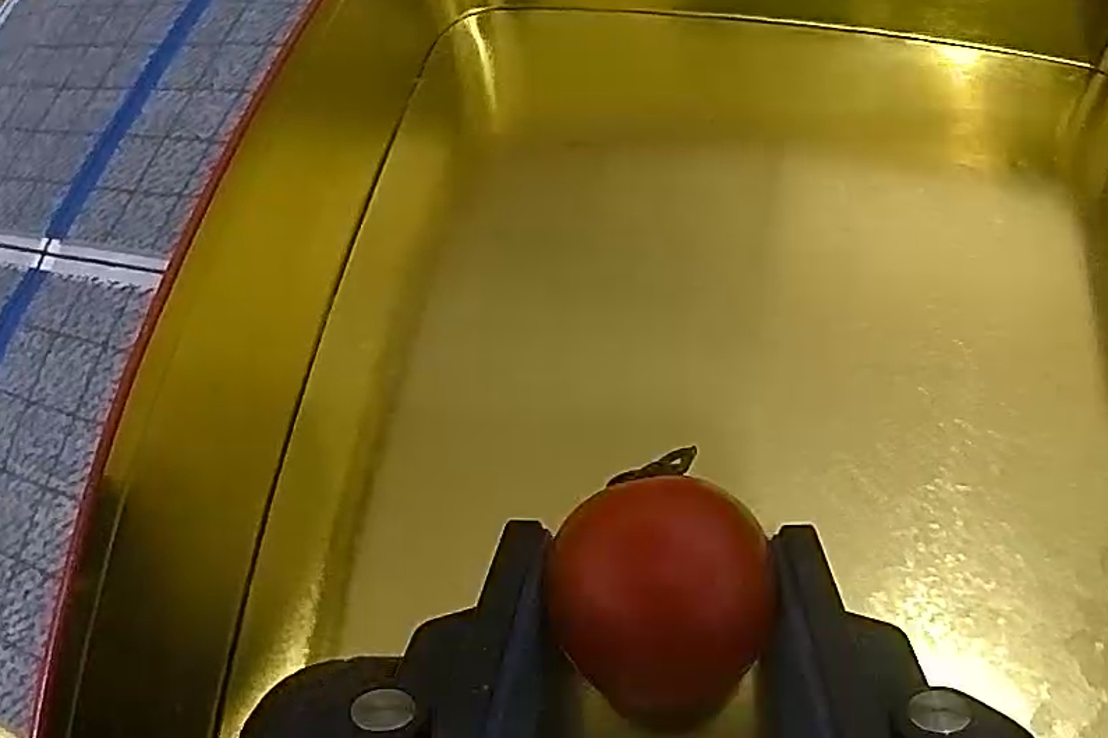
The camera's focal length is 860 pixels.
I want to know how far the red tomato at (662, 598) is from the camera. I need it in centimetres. I'd estimate 10.0 centimetres.
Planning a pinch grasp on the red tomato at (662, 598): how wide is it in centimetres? It's about 3.1 centimetres across.
